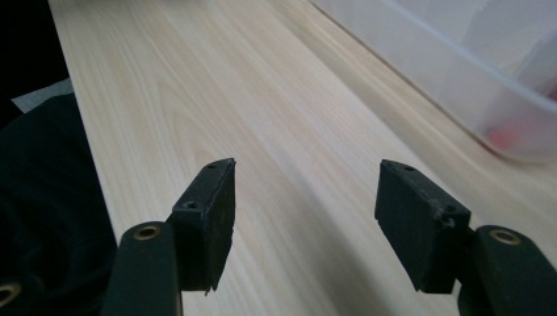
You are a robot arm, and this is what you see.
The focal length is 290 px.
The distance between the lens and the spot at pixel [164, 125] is twenty-one centimetres.
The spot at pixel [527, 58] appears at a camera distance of eleven centimetres.
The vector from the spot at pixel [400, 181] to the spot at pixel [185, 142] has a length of fifteen centimetres.
